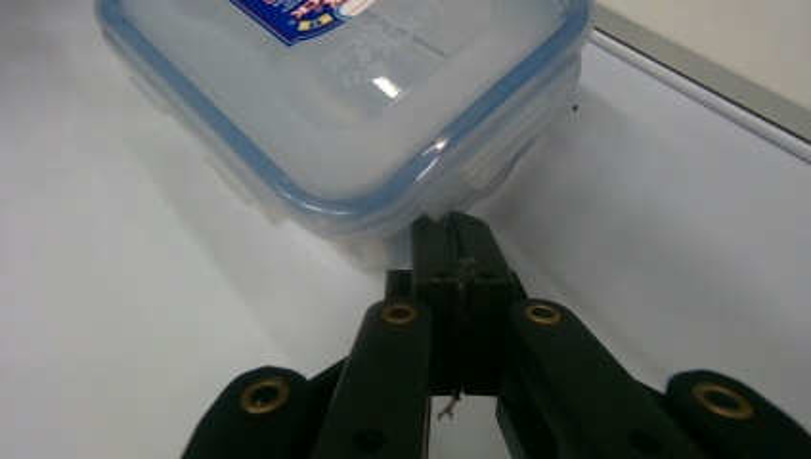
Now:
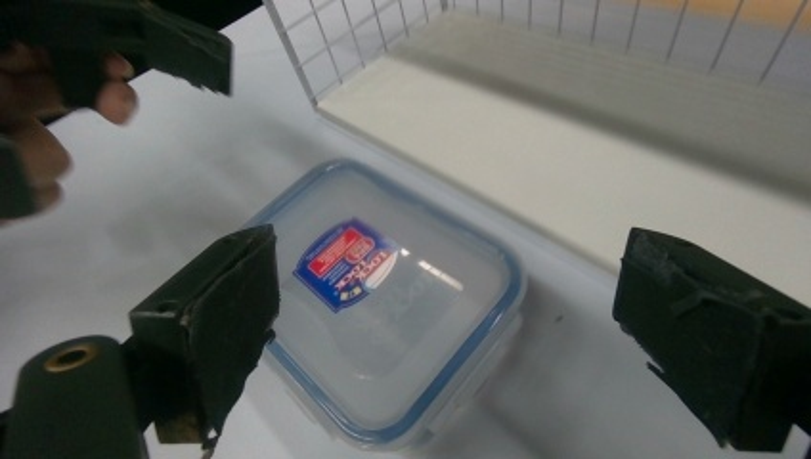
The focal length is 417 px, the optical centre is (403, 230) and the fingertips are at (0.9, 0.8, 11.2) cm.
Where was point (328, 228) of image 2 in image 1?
out of view
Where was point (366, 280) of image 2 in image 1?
[341, 6]
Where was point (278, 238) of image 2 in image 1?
out of view
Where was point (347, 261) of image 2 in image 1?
out of view
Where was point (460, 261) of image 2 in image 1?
out of view
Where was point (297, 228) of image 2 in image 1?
out of view
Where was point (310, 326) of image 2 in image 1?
[247, 63]
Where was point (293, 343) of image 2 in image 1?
[224, 94]
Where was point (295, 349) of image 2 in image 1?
[225, 100]
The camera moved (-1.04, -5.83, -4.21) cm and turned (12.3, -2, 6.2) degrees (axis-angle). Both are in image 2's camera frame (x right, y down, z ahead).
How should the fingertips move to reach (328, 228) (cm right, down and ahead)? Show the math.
In image 1: out of view, so can't triangulate
Depth ≈ 18.7 cm
Right of the camera = (x - centre x) * depth / focal length = (328 - 403) * 18.7 / 417 = -3.4 cm
Down from the camera = (y - centre y) * depth / focal length = (228 - 230) * 18.7 / 417 = -0.1 cm
Offset = (right, down, depth) - fingertips = (-3.4, -0.1, 18.7) - (0.9, 0.8, 11.2) = (-4.3, -0.9, 7.5) cm
Between the fingers? no
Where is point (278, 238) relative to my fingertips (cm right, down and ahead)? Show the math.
In image 1: out of view, so can't triangulate
Depth ≈ 19.0 cm
Right of the camera = (x - centre x) * depth / focal length = (278 - 403) * 19.0 / 417 = -5.7 cm
Down from the camera = (y - centre y) * depth / focal length = (238 - 230) * 19.0 / 417 = 0.4 cm
Offset = (right, down, depth) - fingertips = (-5.7, 0.4, 19.0) - (0.9, 0.8, 11.2) = (-6.6, -0.4, 7.8) cm
Between the fingers? no
